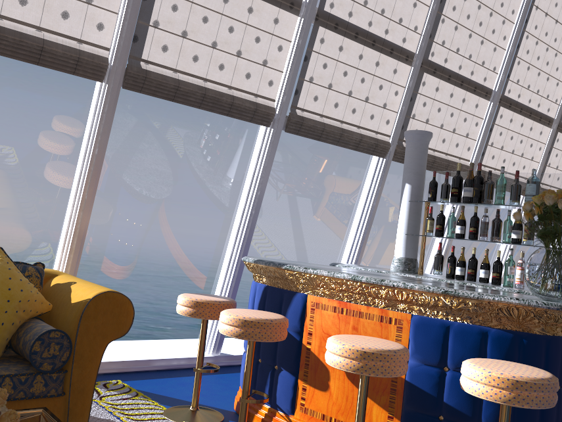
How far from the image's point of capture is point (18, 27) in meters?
3.62

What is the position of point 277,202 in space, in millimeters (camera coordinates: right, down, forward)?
(-185, -383, 27044)

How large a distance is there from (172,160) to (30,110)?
19.7 ft

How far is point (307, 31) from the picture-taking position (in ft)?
16.2

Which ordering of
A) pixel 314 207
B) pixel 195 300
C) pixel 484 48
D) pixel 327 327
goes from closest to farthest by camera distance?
pixel 327 327, pixel 195 300, pixel 484 48, pixel 314 207

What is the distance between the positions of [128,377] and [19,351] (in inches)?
66.7

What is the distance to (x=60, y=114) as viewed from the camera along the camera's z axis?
930 inches

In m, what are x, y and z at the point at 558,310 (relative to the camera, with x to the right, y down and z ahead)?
(1.32, 0.47, 2.79)

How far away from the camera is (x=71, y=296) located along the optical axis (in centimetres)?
318

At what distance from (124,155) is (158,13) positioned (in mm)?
21164

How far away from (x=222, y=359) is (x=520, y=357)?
308 cm

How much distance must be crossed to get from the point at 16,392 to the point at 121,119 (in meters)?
23.0

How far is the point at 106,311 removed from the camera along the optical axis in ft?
10.1

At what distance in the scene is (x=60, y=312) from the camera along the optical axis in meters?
3.17

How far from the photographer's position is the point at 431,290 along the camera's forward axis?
9.86 ft

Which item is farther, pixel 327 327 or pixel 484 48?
pixel 484 48

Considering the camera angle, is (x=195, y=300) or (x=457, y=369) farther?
(x=195, y=300)

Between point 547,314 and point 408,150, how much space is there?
2.12 metres

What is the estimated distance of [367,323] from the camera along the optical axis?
3273mm

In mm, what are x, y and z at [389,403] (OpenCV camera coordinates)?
(582, 1035, 3146)

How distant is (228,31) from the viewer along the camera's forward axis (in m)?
4.51

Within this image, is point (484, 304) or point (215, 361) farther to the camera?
point (215, 361)

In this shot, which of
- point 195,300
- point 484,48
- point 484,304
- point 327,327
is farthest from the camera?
point 484,48
